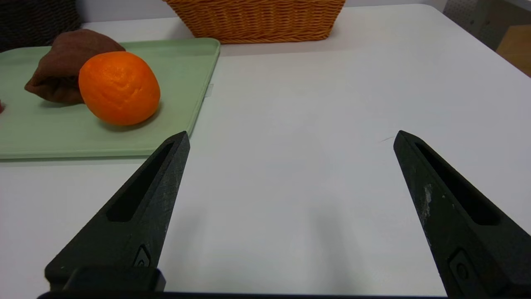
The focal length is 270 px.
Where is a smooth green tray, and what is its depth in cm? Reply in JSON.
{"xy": [48, 130], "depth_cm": 30.4}
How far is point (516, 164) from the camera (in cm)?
23.2
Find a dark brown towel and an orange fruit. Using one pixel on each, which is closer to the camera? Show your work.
Dark brown towel: pixel (78, 45), depth ≈ 33.3 cm
Orange fruit: pixel (118, 84), depth ≈ 25.6 cm
Compare the depths: 25.6 < 33.3
Answer: orange fruit
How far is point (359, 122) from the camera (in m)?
0.286
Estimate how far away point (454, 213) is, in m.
0.077
